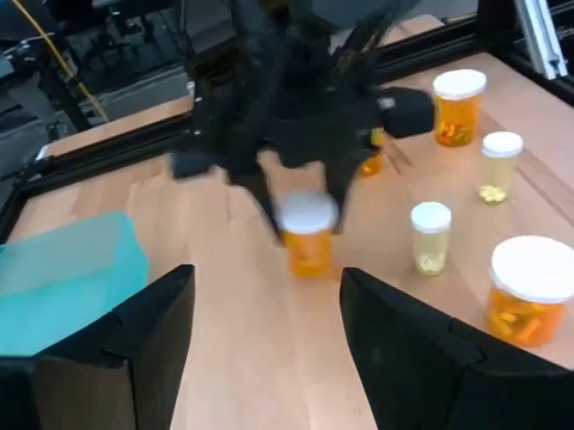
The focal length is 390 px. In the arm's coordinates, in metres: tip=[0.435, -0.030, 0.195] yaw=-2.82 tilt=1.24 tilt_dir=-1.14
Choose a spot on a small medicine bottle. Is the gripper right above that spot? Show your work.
Small medicine bottle: pixel (539, 274)
Going straight down, the gripper lands: below the image
Error right in the image ≈ 0.134 m
Error up in the image ≈ 0.079 m
Image right, in the arm's axes = (cos(yaw), sin(yaw)) = (cos(-2.82), sin(-2.82)) = (-0.949, -0.316)
Image up, in the arm's axes = (-sin(yaw), cos(yaw)) = (0.316, -0.949)
Move = error right * image right + error up * image up = 0.134 * (-0.949, -0.316) + 0.079 * (0.316, -0.949) = (-0.102, -0.117) m
Target = tip + move = (0.435, -0.030) + (-0.102, -0.117) = (0.333, -0.147) m
Length of the move = sqrt((-0.102)^2 + (-0.117)^2) = 0.155 m
Lined up (within 0.02 m)? 0.155 >= 0.02, so no
